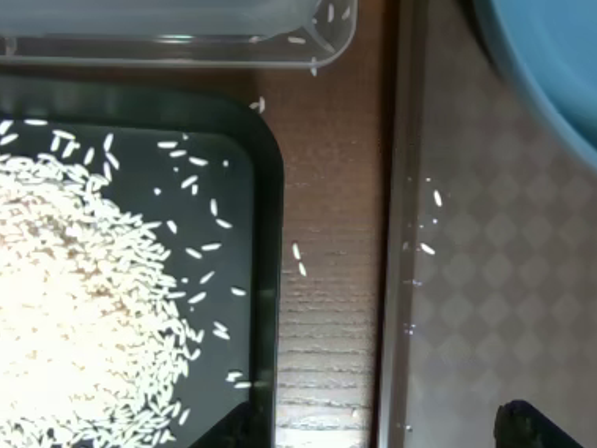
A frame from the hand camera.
**Depth-wise, the point at [208, 439] or the point at [213, 227]: which comes first? Answer in a sentence.**
Measured from the camera, the closer of the point at [208, 439] and the point at [213, 227] is the point at [208, 439].

**Taking 5 inches as the threshold, is the point at [183, 209] beyond it from the camera?**
yes

**How far does the point at [298, 264] lie from the point of view of this shot? Answer in a sentence.**
The depth of the point at [298, 264] is 8.4 inches.

**How far into the scene is the point at [199, 119], counting from the camera? Answer in a sentence.**
The scene depth at the point at [199, 119] is 7.9 inches.

**Taking depth into account, what's the distance between the point at [385, 122] and the point at [183, 209]? Answer in a sentence.**
Measured in 3D, the distance from the point at [385, 122] to the point at [183, 209] is 3.4 inches.

**Looking at this photo, what's the depth of the point at [385, 122]? Answer in a sentence.**
Seen from the camera, the point at [385, 122] lies at a depth of 8.2 inches.

**Any idea how far the point at [213, 227] is from the point at [199, 119]? Answer in a sentence.**
The segment joining the point at [213, 227] and the point at [199, 119] has a length of 1.6 inches.

**Calculate the distance from the point at [38, 152] to the point at [298, 264]. Answer in a sentence.**
The direct distance between the point at [38, 152] and the point at [298, 264] works out to 4.0 inches.

